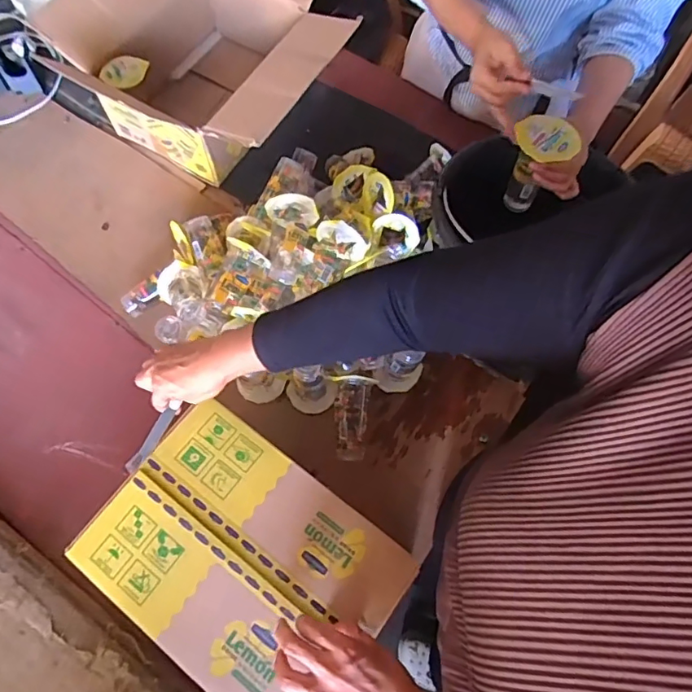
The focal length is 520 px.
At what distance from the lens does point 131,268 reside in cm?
89.1

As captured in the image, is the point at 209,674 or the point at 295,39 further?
the point at 295,39

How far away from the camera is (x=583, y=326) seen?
278 mm

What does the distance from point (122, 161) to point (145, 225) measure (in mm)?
149

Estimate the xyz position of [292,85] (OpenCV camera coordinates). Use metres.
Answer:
(-0.088, -0.429, 0.851)

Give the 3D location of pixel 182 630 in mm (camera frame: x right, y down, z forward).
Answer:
(-177, 309, 561)

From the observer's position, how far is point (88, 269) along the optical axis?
2.903ft

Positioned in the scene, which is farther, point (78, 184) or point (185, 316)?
point (78, 184)

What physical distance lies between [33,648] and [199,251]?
0.561 meters

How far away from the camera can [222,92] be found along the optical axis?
104.6 cm

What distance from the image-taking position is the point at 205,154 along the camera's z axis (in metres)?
0.881

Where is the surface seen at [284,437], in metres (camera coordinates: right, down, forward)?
(-0.094, 0.139, 0.787)

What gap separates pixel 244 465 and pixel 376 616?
226mm

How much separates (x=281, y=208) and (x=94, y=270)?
37.2 cm

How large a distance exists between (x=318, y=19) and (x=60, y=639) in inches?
40.66

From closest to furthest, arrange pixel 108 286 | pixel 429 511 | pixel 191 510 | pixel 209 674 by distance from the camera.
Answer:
1. pixel 209 674
2. pixel 191 510
3. pixel 429 511
4. pixel 108 286

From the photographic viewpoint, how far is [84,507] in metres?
0.724

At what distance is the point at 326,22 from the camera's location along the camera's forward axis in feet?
3.010

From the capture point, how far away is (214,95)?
3.455ft

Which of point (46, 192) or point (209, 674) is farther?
point (46, 192)

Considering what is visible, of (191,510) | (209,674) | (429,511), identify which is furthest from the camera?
(429,511)

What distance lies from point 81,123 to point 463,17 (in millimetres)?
755

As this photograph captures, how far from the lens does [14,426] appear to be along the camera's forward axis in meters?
0.776
